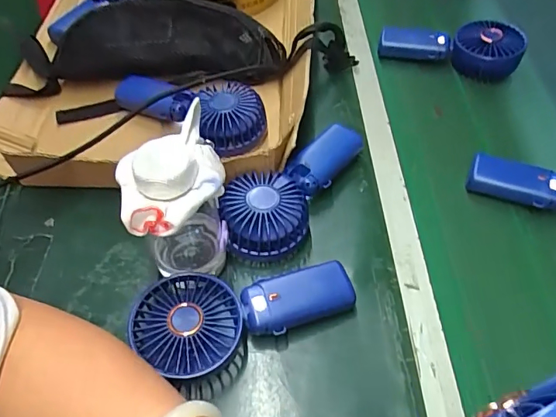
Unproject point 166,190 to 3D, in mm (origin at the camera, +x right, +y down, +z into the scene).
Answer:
(-78, -13, 322)

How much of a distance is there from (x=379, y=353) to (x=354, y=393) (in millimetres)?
39

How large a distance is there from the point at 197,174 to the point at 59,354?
153 mm

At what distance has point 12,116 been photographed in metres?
0.53

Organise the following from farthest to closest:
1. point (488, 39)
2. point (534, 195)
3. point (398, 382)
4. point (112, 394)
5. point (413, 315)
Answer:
point (488, 39) → point (534, 195) → point (413, 315) → point (398, 382) → point (112, 394)

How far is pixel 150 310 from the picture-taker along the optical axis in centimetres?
37.3

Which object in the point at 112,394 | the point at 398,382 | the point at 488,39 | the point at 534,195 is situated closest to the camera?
the point at 112,394

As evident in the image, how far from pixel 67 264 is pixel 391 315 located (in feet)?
1.00

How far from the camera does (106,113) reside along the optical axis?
54.3 cm

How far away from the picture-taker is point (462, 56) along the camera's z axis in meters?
0.61

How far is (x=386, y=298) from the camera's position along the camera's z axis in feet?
1.36

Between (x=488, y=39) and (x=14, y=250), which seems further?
(x=488, y=39)

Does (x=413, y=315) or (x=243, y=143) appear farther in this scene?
(x=243, y=143)

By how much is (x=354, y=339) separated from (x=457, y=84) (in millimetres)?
399

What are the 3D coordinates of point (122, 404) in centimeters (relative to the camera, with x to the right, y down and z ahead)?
(-9.8, 12.4, 29.1)

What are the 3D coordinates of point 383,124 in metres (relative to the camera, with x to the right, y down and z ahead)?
(0.127, -0.102, 0.560)

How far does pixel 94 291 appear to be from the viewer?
0.42 meters

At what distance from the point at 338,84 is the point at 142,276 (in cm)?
34.7

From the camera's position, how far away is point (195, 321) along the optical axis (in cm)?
36.1

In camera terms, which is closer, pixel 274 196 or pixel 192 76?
pixel 274 196

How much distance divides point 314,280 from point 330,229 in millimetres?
87

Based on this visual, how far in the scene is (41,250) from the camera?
454 millimetres

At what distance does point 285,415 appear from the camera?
1.192 ft
